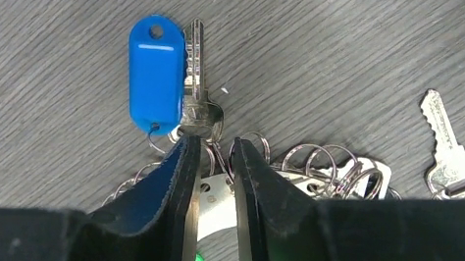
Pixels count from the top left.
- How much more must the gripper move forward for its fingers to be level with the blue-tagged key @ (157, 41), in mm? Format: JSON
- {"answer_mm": 26}
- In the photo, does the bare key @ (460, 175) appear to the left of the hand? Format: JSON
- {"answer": false}
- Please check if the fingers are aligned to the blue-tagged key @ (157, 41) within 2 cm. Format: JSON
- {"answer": false}
